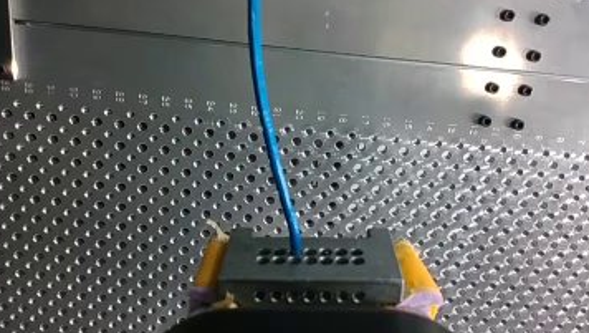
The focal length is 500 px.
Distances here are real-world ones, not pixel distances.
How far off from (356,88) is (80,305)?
1.148ft

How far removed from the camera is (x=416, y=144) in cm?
45.6

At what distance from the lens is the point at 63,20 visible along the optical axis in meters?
0.43

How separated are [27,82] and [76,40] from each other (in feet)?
0.20

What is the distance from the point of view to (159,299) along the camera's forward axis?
19.86 inches

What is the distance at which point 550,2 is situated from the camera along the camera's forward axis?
0.42m

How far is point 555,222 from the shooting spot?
47.6 cm

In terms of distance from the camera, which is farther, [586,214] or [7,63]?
[586,214]

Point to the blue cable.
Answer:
[272,126]

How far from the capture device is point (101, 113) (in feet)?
1.48

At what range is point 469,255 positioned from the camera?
49.0 cm

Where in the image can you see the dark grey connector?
(308, 267)

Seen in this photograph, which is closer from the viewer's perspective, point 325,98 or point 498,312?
point 325,98

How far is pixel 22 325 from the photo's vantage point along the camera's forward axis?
0.52 m

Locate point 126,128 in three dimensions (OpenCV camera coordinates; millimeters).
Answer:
(-152, -34, 455)

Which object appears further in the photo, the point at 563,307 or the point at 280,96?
the point at 563,307

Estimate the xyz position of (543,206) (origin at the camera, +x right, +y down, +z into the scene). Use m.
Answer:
(0.239, 0.038, 0.474)

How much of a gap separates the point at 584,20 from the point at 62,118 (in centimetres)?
46.2

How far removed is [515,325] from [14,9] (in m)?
0.56
